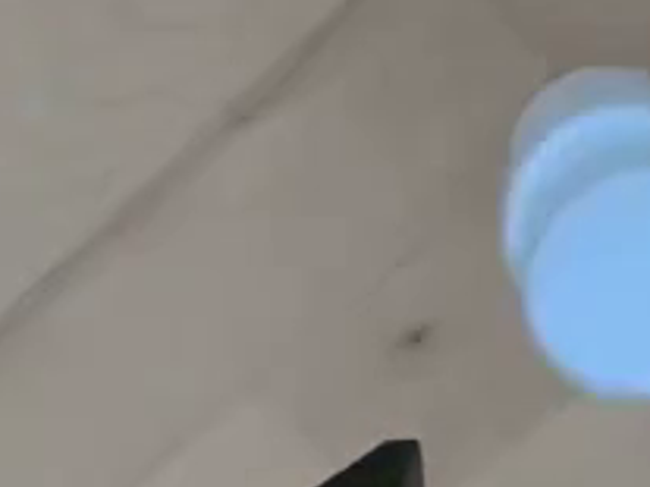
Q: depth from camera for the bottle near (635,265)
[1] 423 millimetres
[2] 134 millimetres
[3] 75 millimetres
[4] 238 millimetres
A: [2] 134 millimetres
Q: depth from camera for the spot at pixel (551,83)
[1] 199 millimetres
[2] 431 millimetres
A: [1] 199 millimetres
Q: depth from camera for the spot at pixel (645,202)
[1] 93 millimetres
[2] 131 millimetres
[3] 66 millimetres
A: [2] 131 millimetres
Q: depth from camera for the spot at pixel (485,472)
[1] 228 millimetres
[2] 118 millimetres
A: [1] 228 millimetres
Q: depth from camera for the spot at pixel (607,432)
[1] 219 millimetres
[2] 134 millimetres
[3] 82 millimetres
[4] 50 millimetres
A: [1] 219 millimetres
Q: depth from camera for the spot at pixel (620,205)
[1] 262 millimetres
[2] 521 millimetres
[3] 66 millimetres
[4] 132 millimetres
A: [4] 132 millimetres
